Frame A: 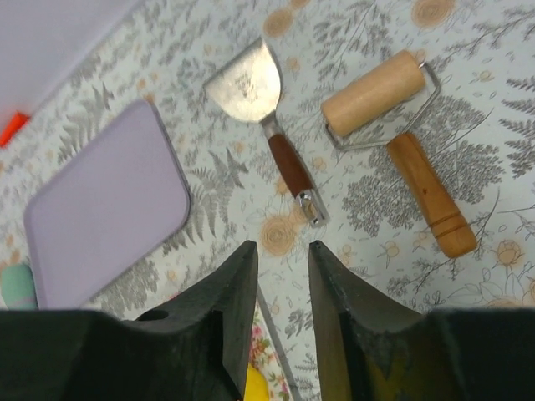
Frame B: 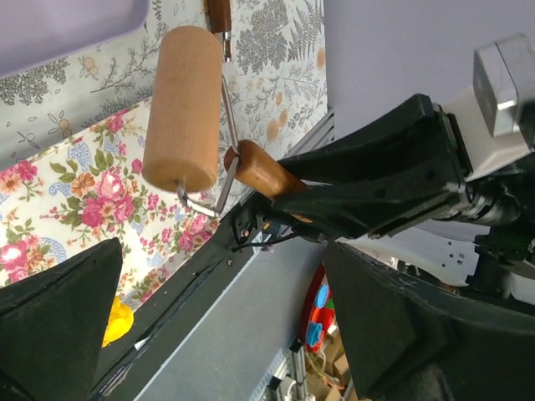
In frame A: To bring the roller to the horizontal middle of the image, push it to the left.
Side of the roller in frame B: left.
